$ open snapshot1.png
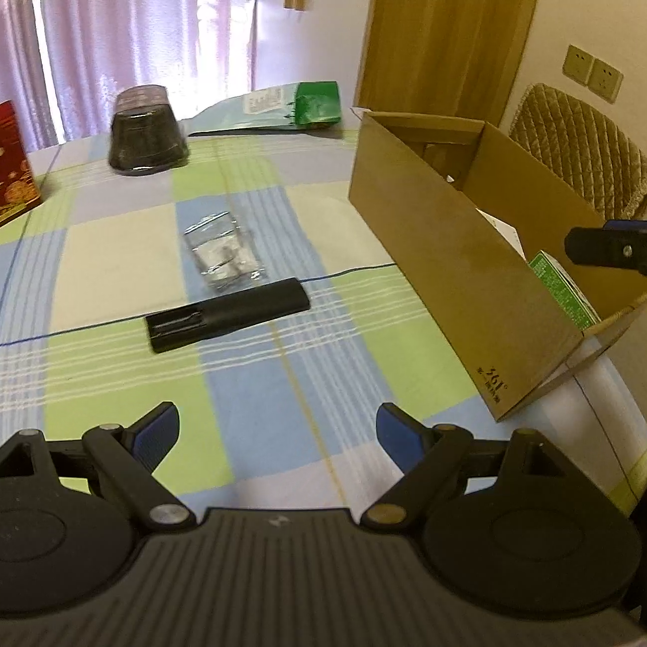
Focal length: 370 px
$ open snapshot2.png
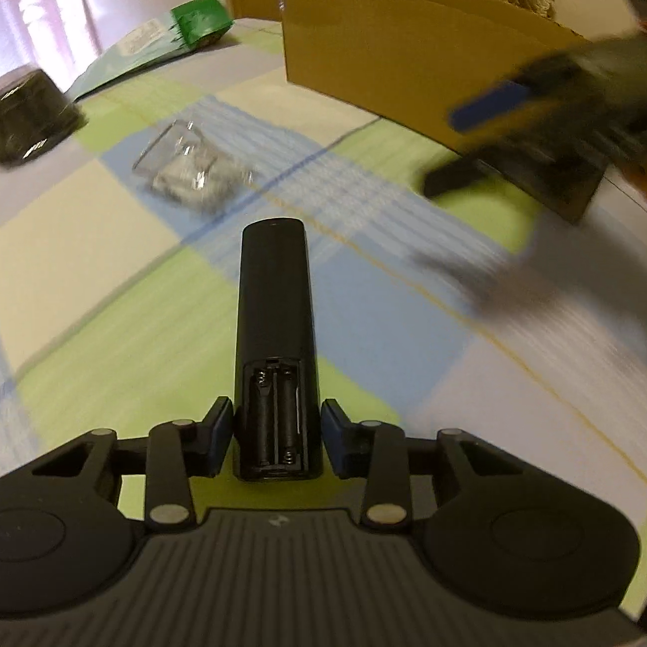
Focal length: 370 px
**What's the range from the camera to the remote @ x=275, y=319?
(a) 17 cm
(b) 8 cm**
a

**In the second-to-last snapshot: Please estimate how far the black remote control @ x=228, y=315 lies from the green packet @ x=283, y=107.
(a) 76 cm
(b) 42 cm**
b

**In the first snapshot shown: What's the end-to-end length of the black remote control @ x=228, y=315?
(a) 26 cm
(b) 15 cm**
b

